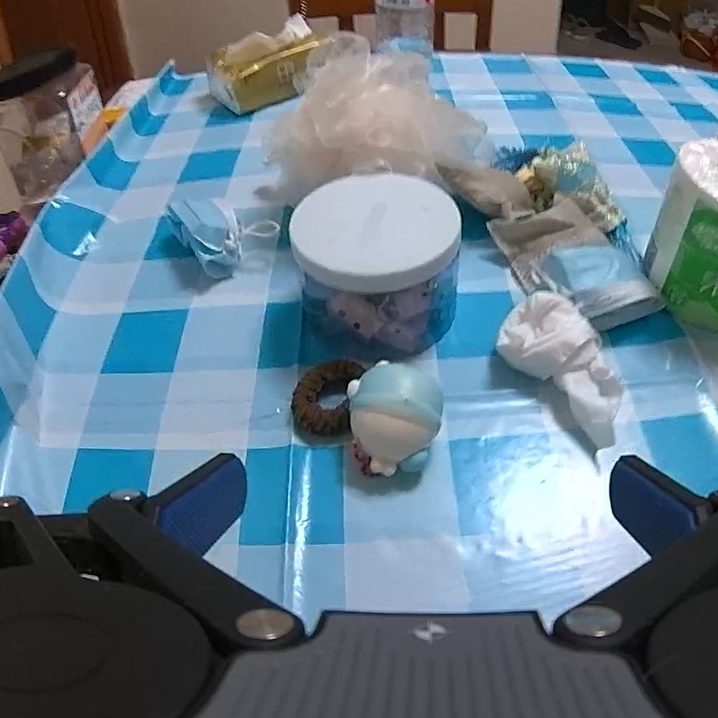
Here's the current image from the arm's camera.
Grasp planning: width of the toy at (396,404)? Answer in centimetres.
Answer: Roughly 4.5 centimetres.
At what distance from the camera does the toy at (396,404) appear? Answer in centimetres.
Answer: Roughly 26.5 centimetres.
